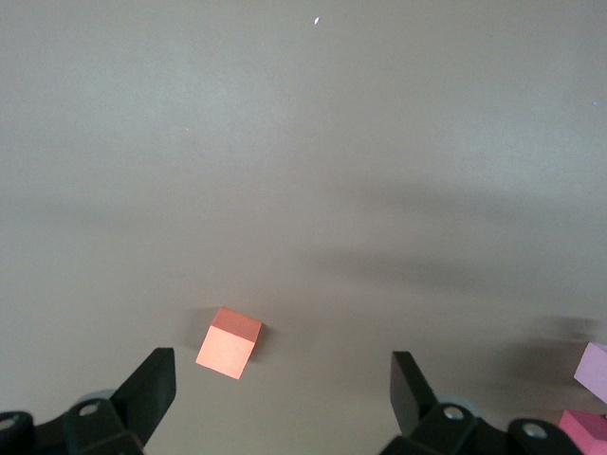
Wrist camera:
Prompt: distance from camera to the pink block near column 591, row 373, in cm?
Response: around 51.2 cm

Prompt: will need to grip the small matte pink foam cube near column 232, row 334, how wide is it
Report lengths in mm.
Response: around 62 mm

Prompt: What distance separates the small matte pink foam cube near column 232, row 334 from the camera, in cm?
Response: around 47.6 cm

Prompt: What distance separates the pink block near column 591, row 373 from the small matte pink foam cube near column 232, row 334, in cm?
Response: around 50.1 cm

